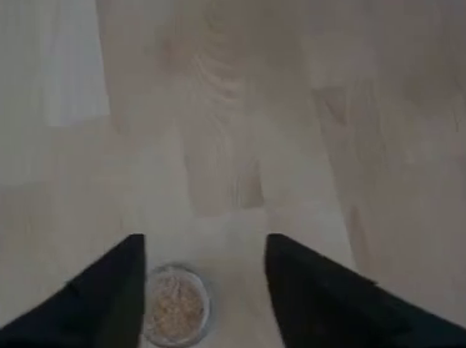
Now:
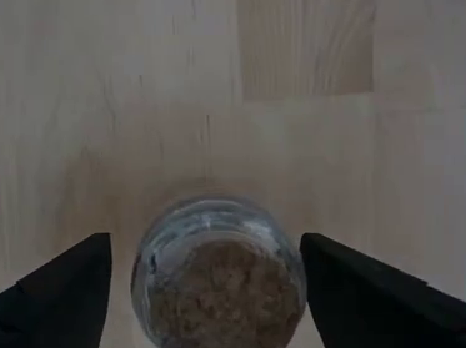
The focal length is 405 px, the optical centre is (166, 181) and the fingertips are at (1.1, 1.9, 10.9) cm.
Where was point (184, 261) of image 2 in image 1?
[159, 290]
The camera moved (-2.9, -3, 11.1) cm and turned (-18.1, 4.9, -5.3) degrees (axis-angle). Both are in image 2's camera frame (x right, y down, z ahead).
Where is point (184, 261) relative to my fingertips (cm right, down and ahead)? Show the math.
In image 1: (159, 290)
Lens distortion: small
Corrected for the turn = (159, 290) rotated by (18.1, -4.9, 5.3) degrees = (121, 157)
Shift in y = 157 - 261 = -104 px
Pixels from centre = 157 - 181 = -24 px
Depth = (focal length * move down - pixels from centre * move ahead) / shift = (405 * (-3) - (-24) * 11.1) / (-104) = (-1215 - (-266.4)) / (-104) = -948.6 / (-104) = 9.1 cm
Right of the camera = (x - centre x) * depth / focal length = (184 - 166) * 9.1 / 405 = 0.4 cm
Down from the camera = (y - centre y) * depth / focal length = (261 - 181) * 9.1 / 405 = 1.8 cm
Offset = (right, down, depth) - fingertips = (0.4, 1.8, 9.1) - (1.1, 1.9, 10.9) = (-0.7, -0.1, -1.8) cm
Between the fingers? yes
